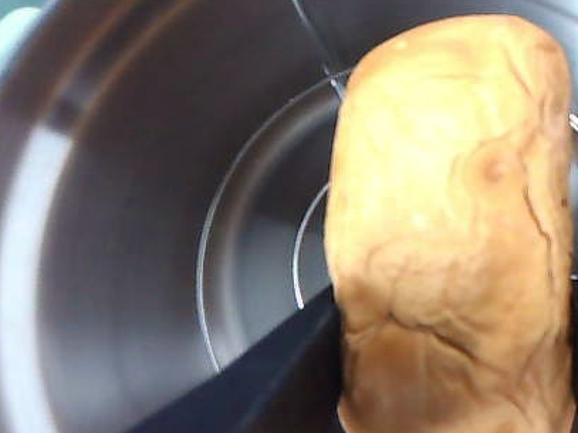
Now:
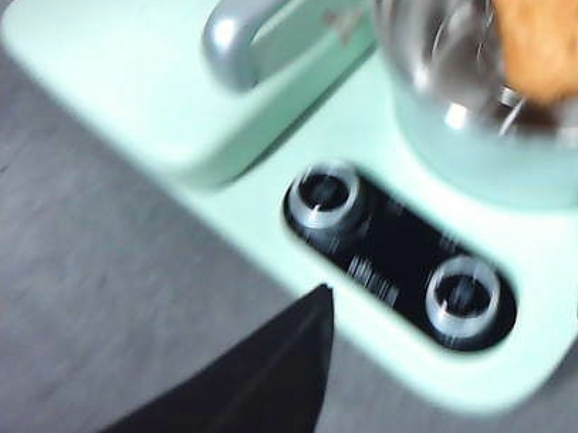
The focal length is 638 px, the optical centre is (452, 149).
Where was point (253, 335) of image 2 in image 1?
on the gripper
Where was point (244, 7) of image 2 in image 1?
out of view
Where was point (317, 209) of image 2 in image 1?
out of view
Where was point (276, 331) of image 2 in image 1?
on the gripper
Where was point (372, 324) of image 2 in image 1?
out of view
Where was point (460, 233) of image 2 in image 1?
out of view
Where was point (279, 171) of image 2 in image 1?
out of view
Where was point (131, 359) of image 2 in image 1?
out of view
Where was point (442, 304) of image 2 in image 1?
out of view
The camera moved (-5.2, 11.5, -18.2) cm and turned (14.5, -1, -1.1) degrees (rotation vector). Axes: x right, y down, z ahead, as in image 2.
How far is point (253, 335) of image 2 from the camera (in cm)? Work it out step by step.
In image 1: it moves with the camera, so can't triangulate
Depth by eye ≈ 9.9 cm
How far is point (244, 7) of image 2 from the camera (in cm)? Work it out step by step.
In image 1: out of view, so can't triangulate
Depth by eye ≈ 29.7 cm
